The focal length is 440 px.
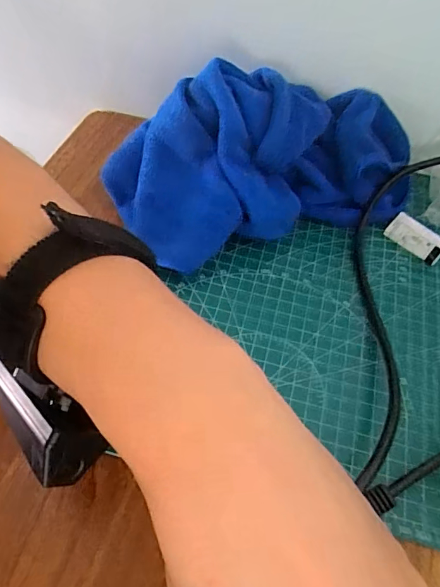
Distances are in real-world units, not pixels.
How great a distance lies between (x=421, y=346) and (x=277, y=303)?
0.330 ft

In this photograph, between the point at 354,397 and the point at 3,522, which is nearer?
the point at 3,522

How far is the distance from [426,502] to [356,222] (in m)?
0.206

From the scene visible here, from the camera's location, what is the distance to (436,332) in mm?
308

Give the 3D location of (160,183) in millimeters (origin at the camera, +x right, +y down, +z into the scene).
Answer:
(-44, -81, 326)

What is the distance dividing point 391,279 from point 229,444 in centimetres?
24.1

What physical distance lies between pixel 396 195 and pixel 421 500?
0.738ft

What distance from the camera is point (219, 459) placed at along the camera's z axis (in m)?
0.128

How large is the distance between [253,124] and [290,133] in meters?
0.031

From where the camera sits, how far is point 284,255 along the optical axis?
33.5 cm

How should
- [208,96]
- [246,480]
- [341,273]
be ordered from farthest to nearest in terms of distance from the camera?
[341,273] > [208,96] > [246,480]

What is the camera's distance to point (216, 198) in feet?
1.033

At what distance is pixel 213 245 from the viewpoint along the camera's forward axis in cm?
32.5

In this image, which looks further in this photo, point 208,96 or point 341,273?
point 341,273

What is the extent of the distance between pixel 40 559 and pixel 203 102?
282 millimetres

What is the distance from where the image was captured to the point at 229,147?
0.306 meters

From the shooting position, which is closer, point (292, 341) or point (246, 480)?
point (246, 480)

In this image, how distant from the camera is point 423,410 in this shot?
0.900ft

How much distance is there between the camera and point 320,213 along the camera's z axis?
0.347 metres

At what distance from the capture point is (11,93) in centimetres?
37.1

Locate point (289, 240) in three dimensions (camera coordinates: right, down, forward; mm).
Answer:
(54, -41, 342)

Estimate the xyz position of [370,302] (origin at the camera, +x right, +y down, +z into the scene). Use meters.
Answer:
(0.108, 0.006, 0.318)

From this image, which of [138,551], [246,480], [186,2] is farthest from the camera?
[186,2]
